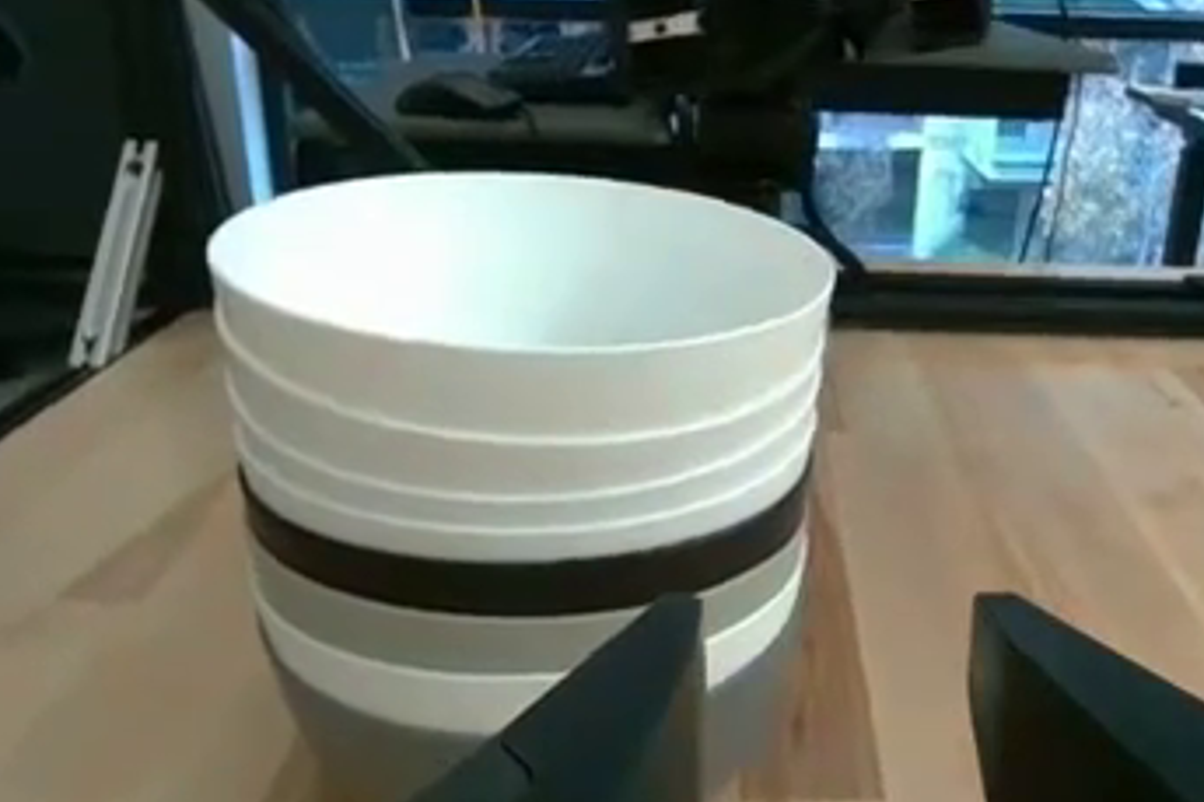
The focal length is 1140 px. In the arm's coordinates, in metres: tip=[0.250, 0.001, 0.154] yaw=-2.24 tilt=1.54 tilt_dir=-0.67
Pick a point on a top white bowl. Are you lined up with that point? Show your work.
Top white bowl: pixel (470, 302)
Spot straight below the gripper: below the image
Gap right in the image ≈ -0.095 m
Gap up in the image ≈ 0.252 m
Image right, in the arm's axes = (cos(yaw), sin(yaw)) = (cos(-2.24), sin(-2.24)) = (-0.620, -0.784)
Image up, in the arm's axes = (-sin(yaw), cos(yaw)) = (0.784, -0.620)
Move = gap right × image right + gap up × image up = -0.095 × (-0.620, -0.784) + 0.252 × (0.784, -0.620) = (0.256, -0.082) m
New position = tip + move = (0.250, 0.001) + (0.256, -0.082) = (0.506, -0.081) m
Length of the move = √(0.256² + (-0.082)²) = 0.269 m
Lined up (within 0.02 m)? 0.269 ≥ 0.02, so no
